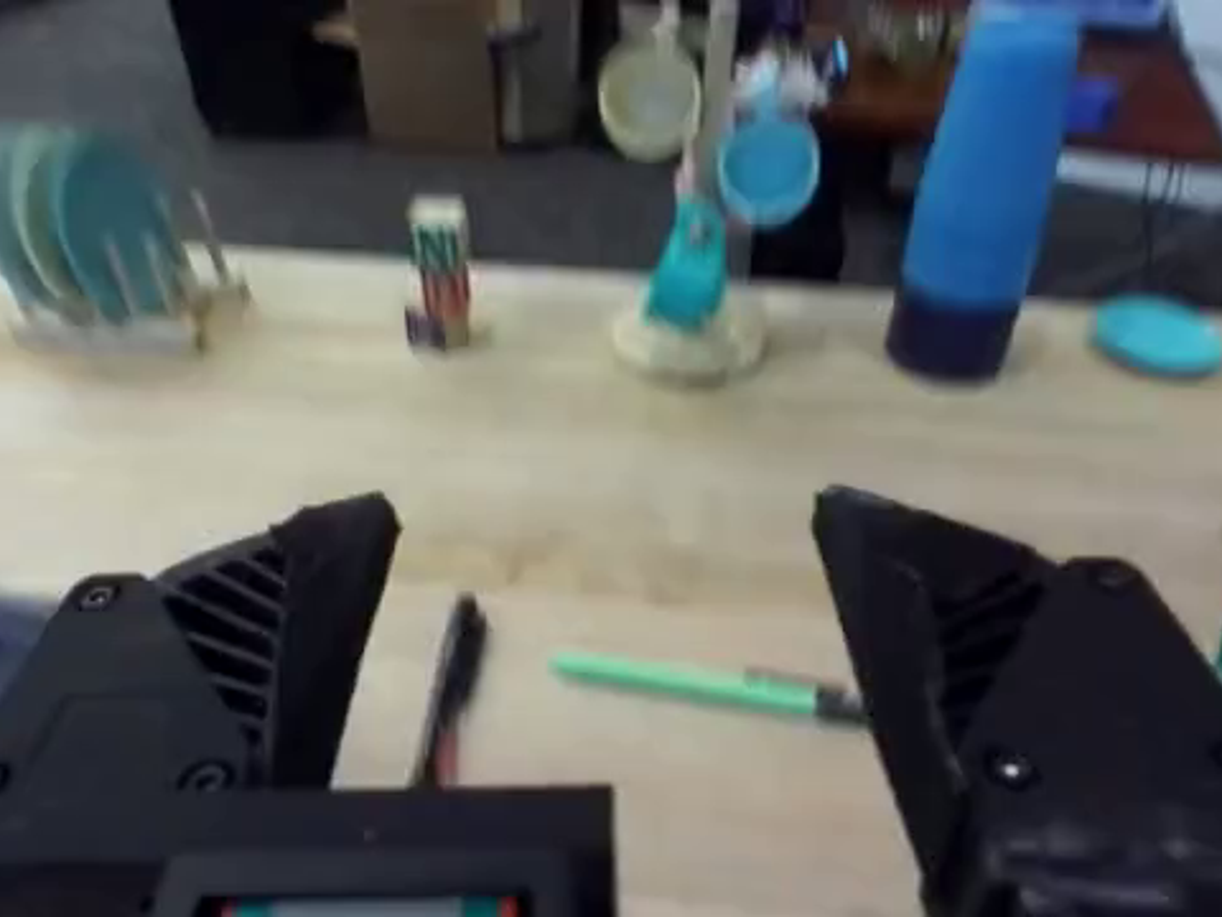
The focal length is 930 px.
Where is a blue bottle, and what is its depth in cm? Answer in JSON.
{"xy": [991, 189], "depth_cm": 50.6}
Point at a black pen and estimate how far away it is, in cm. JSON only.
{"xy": [451, 676], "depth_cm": 39.8}
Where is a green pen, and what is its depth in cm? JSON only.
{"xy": [693, 681], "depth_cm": 39.4}
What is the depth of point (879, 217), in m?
2.672
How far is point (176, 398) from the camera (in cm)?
56.3
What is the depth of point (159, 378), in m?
0.580
